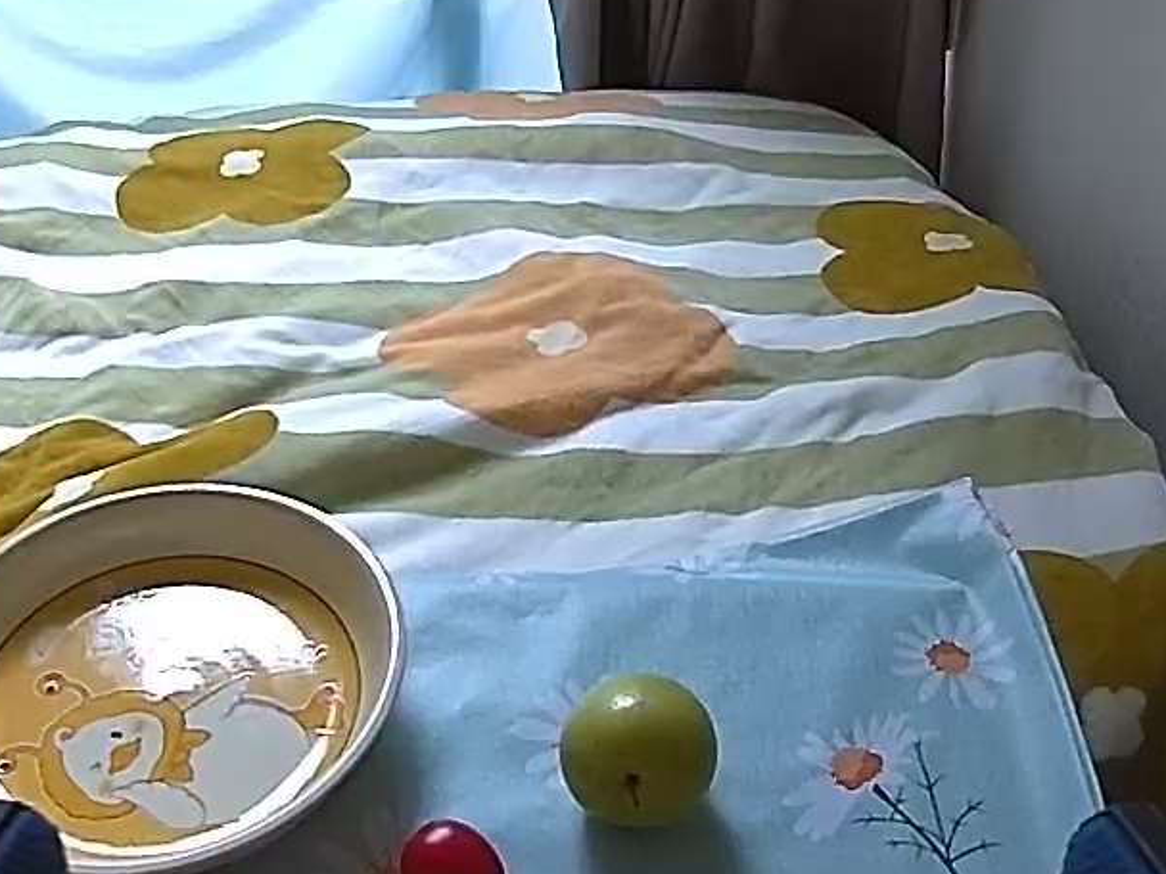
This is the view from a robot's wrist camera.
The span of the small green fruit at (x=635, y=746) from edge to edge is 54 millimetres.
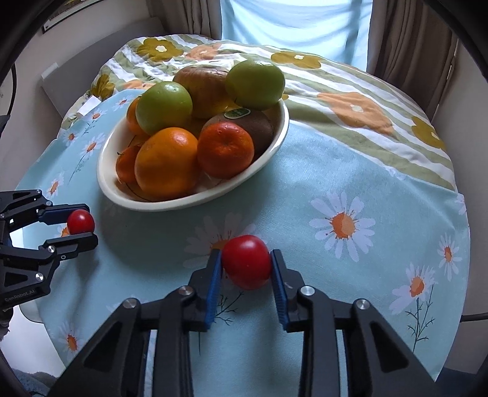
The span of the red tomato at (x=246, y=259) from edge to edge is 29 millimetres.
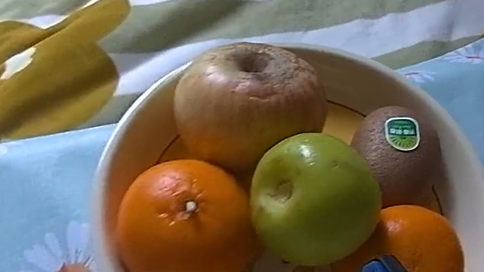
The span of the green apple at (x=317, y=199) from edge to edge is 50 millimetres.
